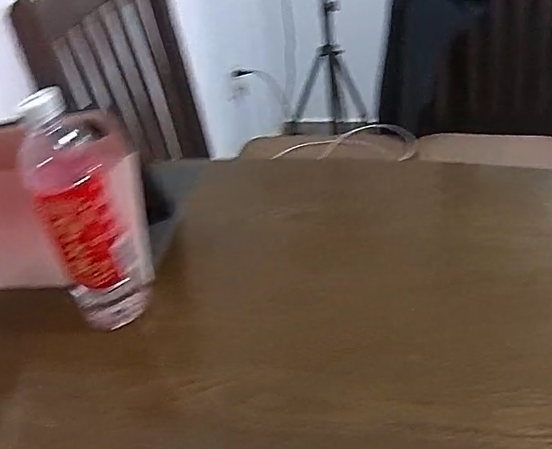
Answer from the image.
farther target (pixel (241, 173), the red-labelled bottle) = Pixel (241, 173)
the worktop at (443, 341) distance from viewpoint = 47.6 centimeters
